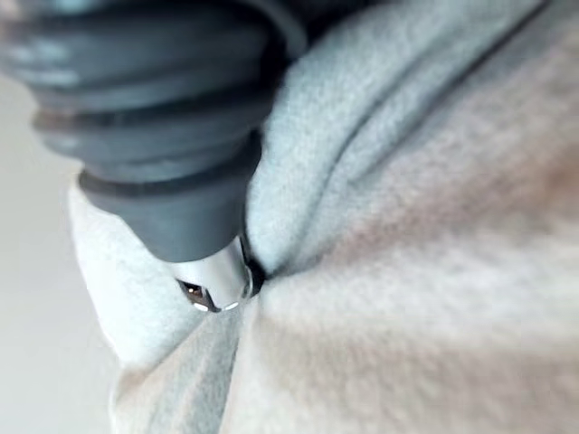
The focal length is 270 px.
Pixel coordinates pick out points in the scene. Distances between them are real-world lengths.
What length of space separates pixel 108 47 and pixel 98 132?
0.76 inches

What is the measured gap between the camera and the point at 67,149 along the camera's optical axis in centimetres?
6.5

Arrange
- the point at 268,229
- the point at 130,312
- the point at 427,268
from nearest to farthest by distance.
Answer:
the point at 427,268, the point at 268,229, the point at 130,312

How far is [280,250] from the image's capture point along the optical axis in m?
0.080

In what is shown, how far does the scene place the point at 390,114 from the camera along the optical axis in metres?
0.066

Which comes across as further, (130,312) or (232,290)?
(130,312)

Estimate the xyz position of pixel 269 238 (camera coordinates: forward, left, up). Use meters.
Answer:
(0.078, 0.004, -0.003)

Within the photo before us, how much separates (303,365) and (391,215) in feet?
0.139

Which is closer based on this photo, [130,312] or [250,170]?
[250,170]

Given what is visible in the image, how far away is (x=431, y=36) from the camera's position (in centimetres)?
5.3

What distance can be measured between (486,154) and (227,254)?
68 mm

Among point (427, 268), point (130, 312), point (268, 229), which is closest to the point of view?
point (427, 268)

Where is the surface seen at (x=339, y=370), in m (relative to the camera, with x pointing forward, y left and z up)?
(0.061, -0.013, -0.032)

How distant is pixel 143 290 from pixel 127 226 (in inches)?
1.29

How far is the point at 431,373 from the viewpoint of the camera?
52mm

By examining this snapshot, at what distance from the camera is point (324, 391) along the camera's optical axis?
62 mm

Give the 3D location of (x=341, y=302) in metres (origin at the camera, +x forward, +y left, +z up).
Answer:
(0.066, -0.014, -0.018)

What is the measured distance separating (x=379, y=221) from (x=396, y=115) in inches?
1.02

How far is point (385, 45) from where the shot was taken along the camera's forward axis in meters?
0.055

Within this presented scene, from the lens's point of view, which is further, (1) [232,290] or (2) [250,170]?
(1) [232,290]

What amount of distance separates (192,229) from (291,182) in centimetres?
2.9

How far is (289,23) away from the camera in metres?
0.052

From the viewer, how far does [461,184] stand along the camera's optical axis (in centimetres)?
6.0
